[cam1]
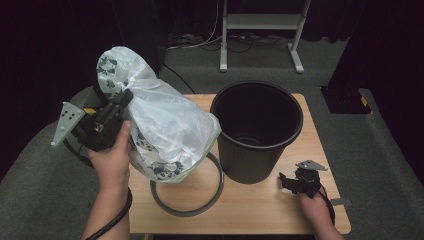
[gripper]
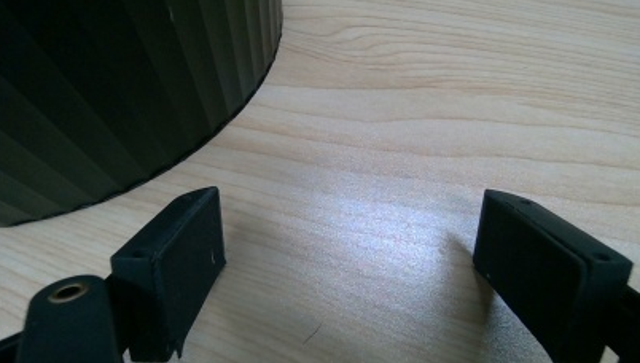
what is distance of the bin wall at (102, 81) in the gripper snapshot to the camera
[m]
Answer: around 0.078 metres
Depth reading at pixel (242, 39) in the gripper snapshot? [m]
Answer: around 0.109 metres
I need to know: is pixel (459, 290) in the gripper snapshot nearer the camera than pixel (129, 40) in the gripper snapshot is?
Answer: no
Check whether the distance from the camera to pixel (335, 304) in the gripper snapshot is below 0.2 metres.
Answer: yes
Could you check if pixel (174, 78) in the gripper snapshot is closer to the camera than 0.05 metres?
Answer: no
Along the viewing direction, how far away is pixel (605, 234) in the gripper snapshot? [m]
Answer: around 0.106 metres
